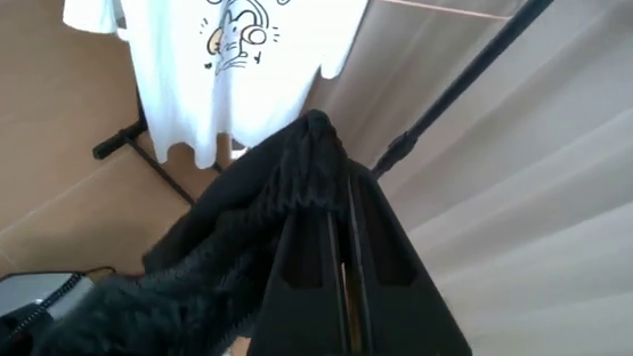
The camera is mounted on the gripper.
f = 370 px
Could you check if point column 464, row 183 is closer to the camera than 200 cm? Write 1 for yes and 0 for no. -> 1
Which one is more in the foreground, point column 300, row 17 or point column 473, row 315? -> point column 300, row 17
I want to know how far point column 618, row 104 is from the camera. Measure in centimetres. -> 57.1 cm
